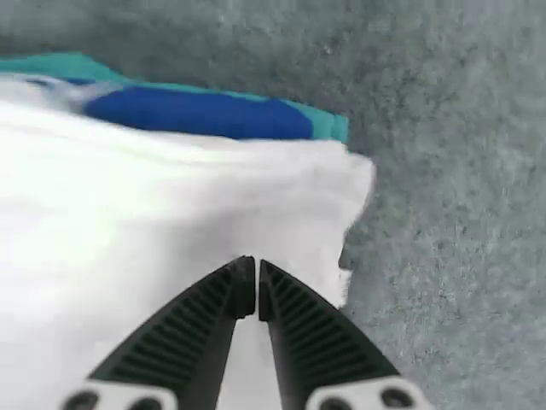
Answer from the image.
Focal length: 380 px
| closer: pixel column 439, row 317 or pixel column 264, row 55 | Pixel column 264, row 55. |
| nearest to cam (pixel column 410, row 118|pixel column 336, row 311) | Pixel column 336, row 311. |
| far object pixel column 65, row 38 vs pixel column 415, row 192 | Pixel column 415, row 192. |
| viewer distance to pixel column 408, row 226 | 7.7in. |
